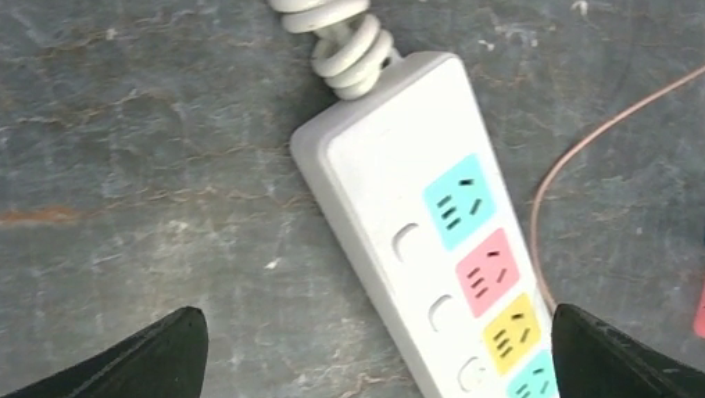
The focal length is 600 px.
Measured from the camera, the spot at (475, 165) is 267mm away.
Measured from the camera, the spot at (462, 340) is 283mm away.
A string stretched from the spot at (117, 147) to the spot at (346, 347) would measure 137mm.
Of the spot at (573, 139) and the spot at (117, 147), the more distant from the viewpoint is the spot at (573, 139).
Of the two, the spot at (346, 347) and the spot at (662, 2), the one nearest the camera is the spot at (346, 347).
The spot at (83, 352) appears at a camera distance of 223mm.
The spot at (475, 165) lies at a distance from the spot at (83, 352) of about 176mm.
From the spot at (462, 340) to the spot at (573, 139) it is 143mm.
